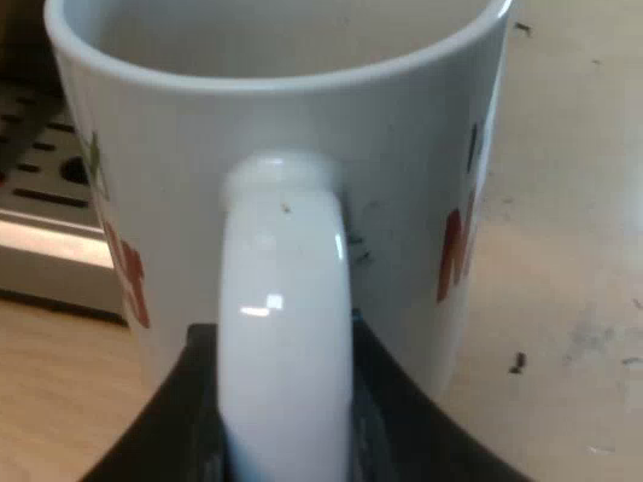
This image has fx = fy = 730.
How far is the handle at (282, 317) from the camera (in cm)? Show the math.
Physical span ≈ 1.7 cm
Opposite edges: (218, 317), (351, 317)
Apparent span = 351 - 218 = 133 px
Depth = focal length · physical span / apparent span = 730 · 1.7 / 133 = 9.3 cm
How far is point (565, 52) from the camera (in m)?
0.55
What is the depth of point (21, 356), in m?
0.35
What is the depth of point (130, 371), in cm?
34.6
